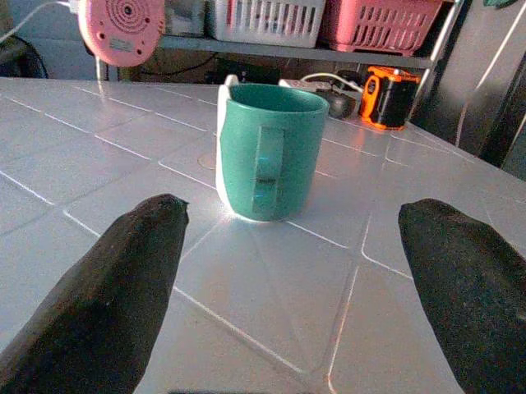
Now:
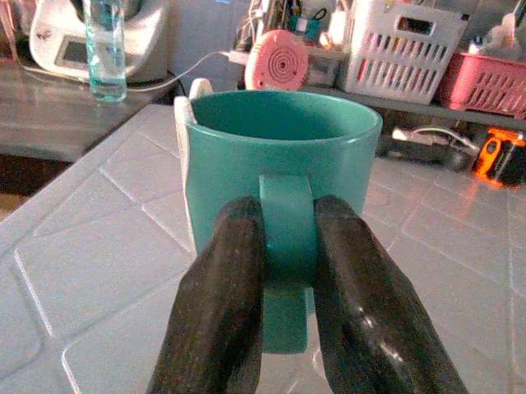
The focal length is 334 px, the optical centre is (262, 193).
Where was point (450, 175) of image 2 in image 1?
[333, 122]
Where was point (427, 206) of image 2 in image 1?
hidden
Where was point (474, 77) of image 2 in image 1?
[356, 12]
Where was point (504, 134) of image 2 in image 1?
[381, 70]
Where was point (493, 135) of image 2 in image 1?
[372, 73]
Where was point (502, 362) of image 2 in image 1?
[316, 374]
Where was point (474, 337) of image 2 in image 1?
[289, 342]
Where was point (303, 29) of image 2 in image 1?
out of view
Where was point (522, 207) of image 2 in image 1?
[401, 148]
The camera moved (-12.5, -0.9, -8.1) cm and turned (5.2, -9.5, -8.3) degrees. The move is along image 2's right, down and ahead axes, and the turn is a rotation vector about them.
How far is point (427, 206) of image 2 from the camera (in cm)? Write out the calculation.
Match in image 1: hidden, so can't triangulate
Estimated depth: about 45.0 cm
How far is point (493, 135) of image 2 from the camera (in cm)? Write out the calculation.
Match in image 1: (372, 73)
Lens distortion: small
Corrected for the turn = (372, 73) rotated by (-5.2, 9.5, 8.3) degrees = (449, 120)
Shift in x = 449 - 493 = -44 px
Pixels from centre = 449 - 262 = 187 px
Depth = (focal length * move right - pixels from centre * move ahead) / shift = (334 * (-12.5) - 187 * (-8.1)) / (-44) = (-4175 - (-1514.7)) / (-44) = -2660.3 / (-44) = 60.5 cm
